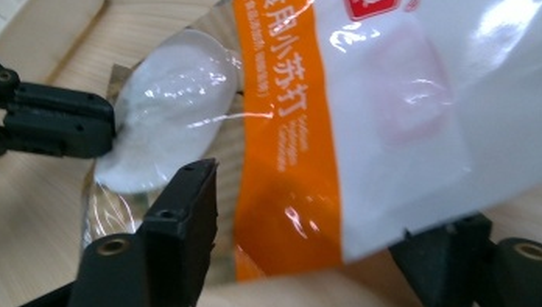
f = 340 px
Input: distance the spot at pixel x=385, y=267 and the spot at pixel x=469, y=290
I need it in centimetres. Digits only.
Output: 3.9
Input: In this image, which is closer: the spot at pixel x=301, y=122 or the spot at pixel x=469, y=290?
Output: spot at pixel x=469, y=290
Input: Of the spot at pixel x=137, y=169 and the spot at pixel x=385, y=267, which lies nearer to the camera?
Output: spot at pixel x=385, y=267
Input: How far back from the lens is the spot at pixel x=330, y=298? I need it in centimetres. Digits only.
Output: 11.2
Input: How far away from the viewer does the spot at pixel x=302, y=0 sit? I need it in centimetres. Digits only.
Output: 13.5
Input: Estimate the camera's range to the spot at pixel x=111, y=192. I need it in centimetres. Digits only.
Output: 14.6
